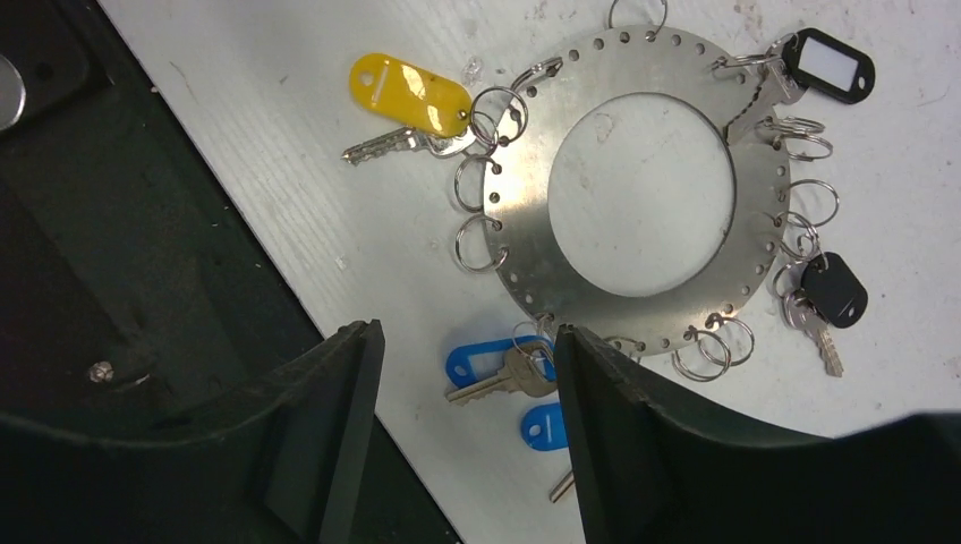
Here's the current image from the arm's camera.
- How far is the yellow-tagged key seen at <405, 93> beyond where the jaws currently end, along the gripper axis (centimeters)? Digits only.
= 9.3
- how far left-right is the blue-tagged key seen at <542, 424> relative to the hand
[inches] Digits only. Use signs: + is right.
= +1.3
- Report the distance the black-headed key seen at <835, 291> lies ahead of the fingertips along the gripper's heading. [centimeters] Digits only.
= 5.5
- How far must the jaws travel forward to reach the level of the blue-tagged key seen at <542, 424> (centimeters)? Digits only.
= 0.6
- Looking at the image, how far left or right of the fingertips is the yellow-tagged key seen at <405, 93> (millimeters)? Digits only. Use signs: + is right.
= -25
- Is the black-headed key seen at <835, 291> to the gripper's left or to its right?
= right
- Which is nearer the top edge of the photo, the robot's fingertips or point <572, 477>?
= the robot's fingertips
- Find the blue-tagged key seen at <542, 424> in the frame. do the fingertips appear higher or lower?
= higher
